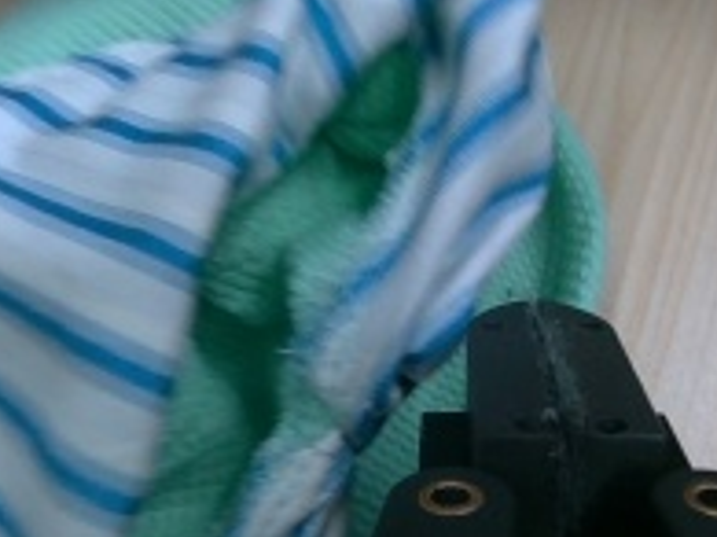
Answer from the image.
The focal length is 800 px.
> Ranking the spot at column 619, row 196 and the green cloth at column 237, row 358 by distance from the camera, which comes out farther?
The spot at column 619, row 196
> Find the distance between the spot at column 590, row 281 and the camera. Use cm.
14.4 cm
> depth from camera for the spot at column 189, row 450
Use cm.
12.4 cm
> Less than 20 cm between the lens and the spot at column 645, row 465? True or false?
True
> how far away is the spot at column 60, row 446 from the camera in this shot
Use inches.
4.4 in
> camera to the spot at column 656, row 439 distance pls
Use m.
0.073 m
